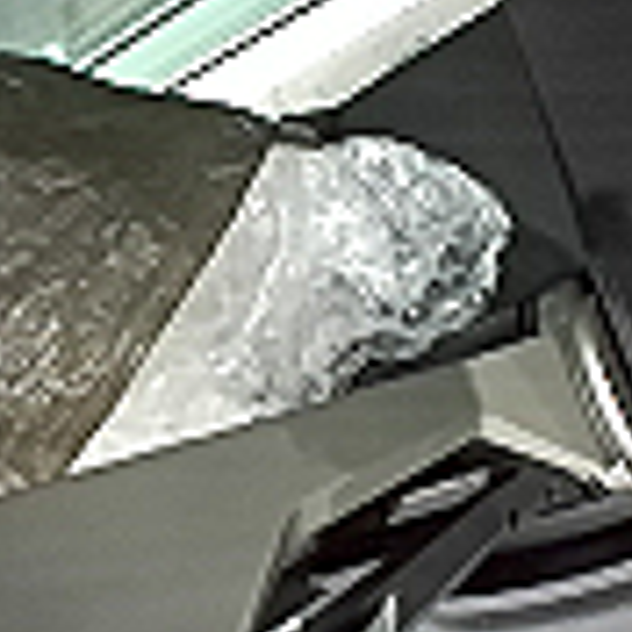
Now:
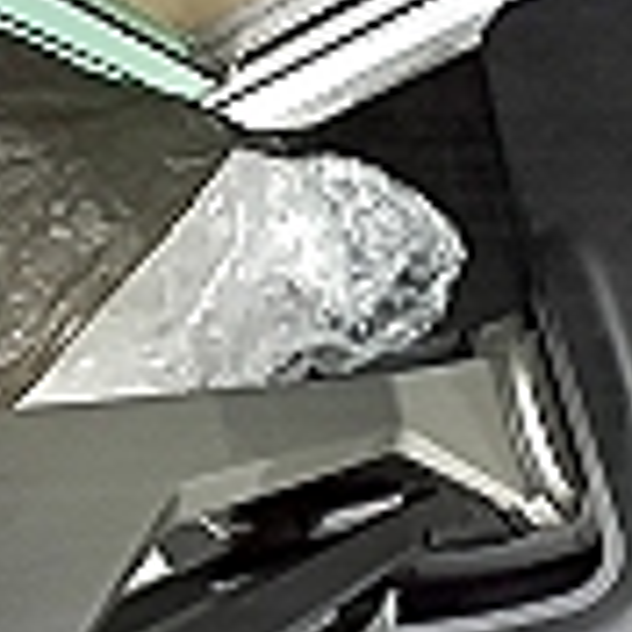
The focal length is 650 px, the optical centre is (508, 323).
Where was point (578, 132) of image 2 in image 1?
[615, 81]
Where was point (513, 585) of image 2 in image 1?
[596, 547]
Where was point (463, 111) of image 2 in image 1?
[490, 70]
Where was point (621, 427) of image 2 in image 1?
out of view
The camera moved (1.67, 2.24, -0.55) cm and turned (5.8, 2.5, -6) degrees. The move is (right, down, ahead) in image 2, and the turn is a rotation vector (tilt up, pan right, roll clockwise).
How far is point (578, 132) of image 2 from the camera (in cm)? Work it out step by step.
In image 1: (615, 81)
Lens distortion: small
Corrected for the turn = (615, 81) rotated by (-5.8, -2.5, 6) degrees = (604, 165)
Parallax in y = 165 - 132 = 33 px
Pixels from centre = 165 - 323 = -158 px
Depth = (focal length * move down - pixels from centre * move ahead) / parallax = (650 * 2.24 - (-158) * (-0.55)) / 33 = (1456 - 86.9) / 33 = 1369.1 / 33 = 41.5 cm
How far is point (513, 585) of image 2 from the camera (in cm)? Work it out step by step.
In image 1: (596, 547)
Lens distortion: small
Corrected for the turn = (596, 547) rotated by (-5.8, -2.5, 6) degrees = (542, 629)
Parallax in y = 629 - 585 = 44 px
Pixels from centre = 629 - 323 = 306 px
Depth = (focal length * move down - pixels from centre * move ahead) / parallax = (650 * 2.24 - 306 * (-0.55)) / 44 = (1456 - (-168.3)) / 44 = 1624.3 / 44 = 36.9 cm
